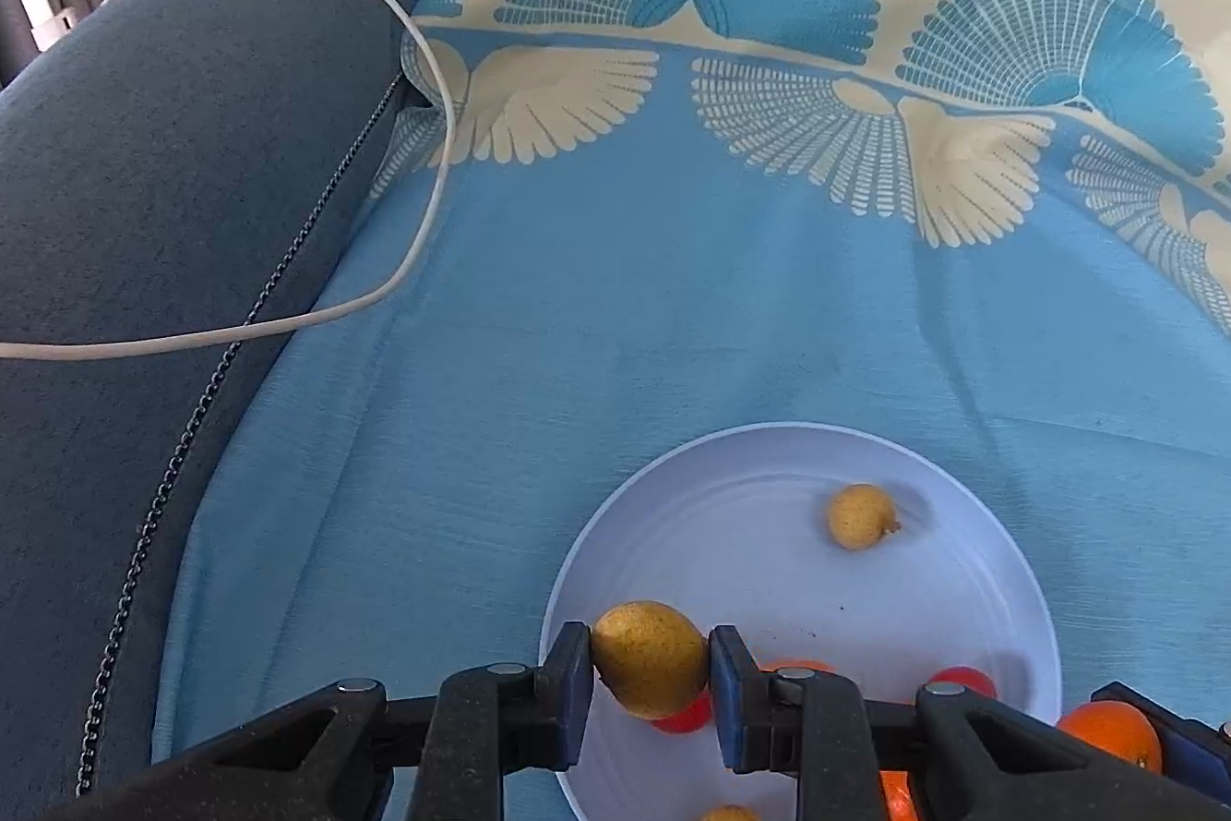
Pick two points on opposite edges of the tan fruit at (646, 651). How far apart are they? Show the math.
True span ≈ 2.5 cm
Opposite edges: (613, 608), (688, 705)
Span in the image = √((688 − 613)² + (705 − 608)²) = 123 px
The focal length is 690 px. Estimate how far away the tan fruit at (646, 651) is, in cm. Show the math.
Depth = focal length × true span ÷ span in the image = 690 × 2.5 ÷ 123 = 14.0 cm
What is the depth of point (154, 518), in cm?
21.2
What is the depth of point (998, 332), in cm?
33.1
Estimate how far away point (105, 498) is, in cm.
18.3
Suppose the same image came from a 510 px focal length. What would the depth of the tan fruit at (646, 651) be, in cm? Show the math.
Depth = focal length × true span ÷ span in the image = 510 × 2.5 ÷ 123 = 10.4 cm
